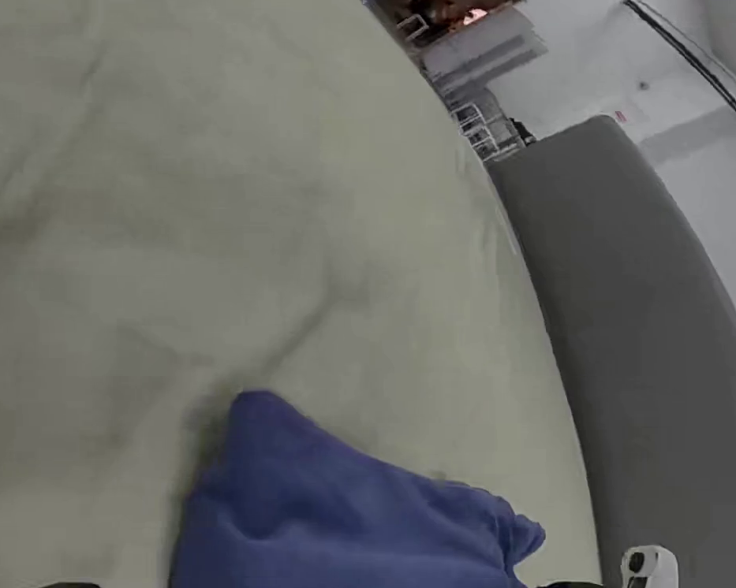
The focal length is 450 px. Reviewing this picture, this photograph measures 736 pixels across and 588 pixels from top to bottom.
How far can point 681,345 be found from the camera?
3.030 ft

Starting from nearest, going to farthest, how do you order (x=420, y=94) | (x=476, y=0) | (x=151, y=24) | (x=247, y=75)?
1. (x=151, y=24)
2. (x=247, y=75)
3. (x=420, y=94)
4. (x=476, y=0)

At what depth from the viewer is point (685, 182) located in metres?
6.685

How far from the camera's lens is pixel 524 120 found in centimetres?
784.5

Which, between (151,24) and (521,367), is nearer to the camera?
(151,24)

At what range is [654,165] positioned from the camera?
7.098 meters

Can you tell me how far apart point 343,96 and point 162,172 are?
33.6 centimetres

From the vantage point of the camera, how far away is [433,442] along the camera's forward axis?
297 millimetres

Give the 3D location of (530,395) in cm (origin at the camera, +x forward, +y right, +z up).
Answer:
(64.7, 25.0, -14.6)

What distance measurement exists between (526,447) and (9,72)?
588mm

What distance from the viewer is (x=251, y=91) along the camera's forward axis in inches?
11.55

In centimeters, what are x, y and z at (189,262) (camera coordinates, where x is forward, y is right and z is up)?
(17.8, -7.4, 1.5)

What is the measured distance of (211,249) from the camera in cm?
19.3

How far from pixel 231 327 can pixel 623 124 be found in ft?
28.937

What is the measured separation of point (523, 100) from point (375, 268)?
27.875 feet

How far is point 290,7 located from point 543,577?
73.5 centimetres

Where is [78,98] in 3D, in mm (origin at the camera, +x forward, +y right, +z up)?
(160, -121, 92)

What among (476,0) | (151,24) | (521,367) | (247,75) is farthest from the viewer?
(476,0)

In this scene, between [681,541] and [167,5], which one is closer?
[167,5]

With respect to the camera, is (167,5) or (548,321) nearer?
(167,5)

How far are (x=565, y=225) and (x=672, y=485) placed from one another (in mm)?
788

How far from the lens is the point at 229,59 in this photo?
0.291 metres

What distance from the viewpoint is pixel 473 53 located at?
237.19 inches
